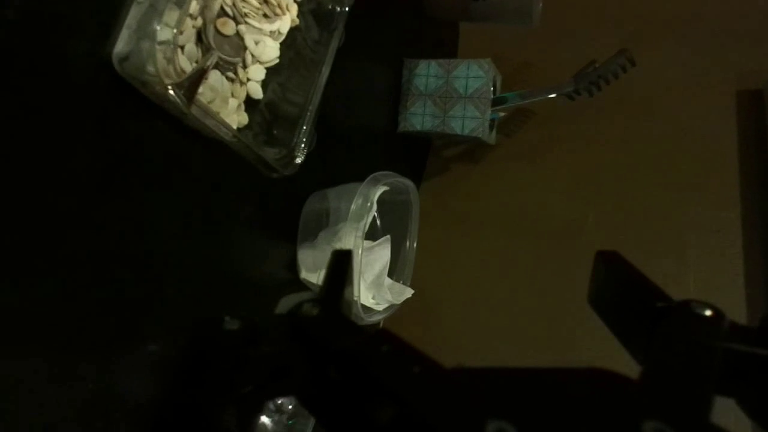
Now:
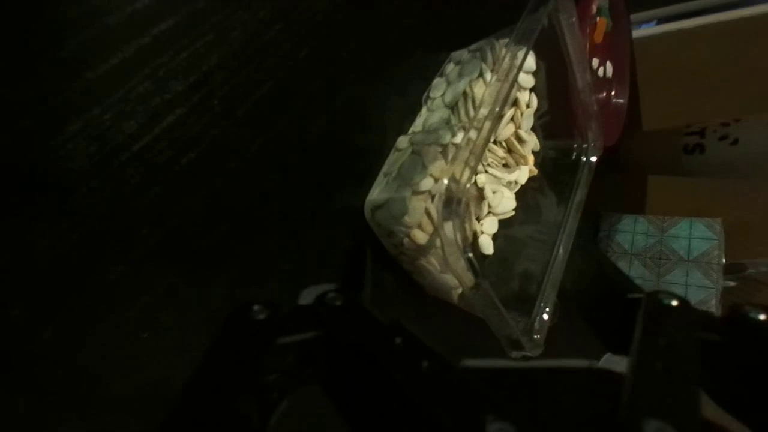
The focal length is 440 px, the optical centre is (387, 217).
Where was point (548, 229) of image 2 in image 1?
[308, 74]
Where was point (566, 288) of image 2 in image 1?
[370, 128]
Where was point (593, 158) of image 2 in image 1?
[346, 8]
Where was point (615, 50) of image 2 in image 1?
out of view
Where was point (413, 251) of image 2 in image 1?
[170, 98]
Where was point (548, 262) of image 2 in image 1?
[306, 102]
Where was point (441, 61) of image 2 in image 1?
out of view
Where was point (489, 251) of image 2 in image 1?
[259, 96]
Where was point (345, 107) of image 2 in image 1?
out of view
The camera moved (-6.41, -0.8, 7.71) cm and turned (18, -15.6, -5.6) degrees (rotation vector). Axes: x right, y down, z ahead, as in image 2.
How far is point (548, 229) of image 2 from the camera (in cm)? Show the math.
In image 1: (308, 74)
Lens distortion: small
With the camera's turn undone = (308, 74) rotated by (-18, 15.6, 5.6) degrees = (437, 217)
Shift in x = 437 − 548 = -111 px
Pixels from centre = 437 − 387 = 50 px
Depth = (focal length × move right − pixels from centre × move ahead) ÷ shift = (440 × (-6.41) − 50 × 7.71) ÷ (-111) = (-2820.4 − 385.5) ÷ (-111) = -3205.9 ÷ (-111) = 28.9 cm
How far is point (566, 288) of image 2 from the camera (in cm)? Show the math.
In image 1: (370, 128)
Lens distortion: small
With the camera's turn undone = (370, 128) rotated by (-18, 15.6, 5.6) degrees = (494, 273)
Shift in x = 494 − 566 = -72 px
Pixels from centre = 494 − 387 = 107 px
Depth = (focal length × move right − pixels from centre × move ahead) ÷ shift = (440 × (-6.41) − 107 × 7.71) ÷ (-72) = (-2820.4 − 824.97) ÷ (-72) = -3645.37 ÷ (-72) = 50.6 cm
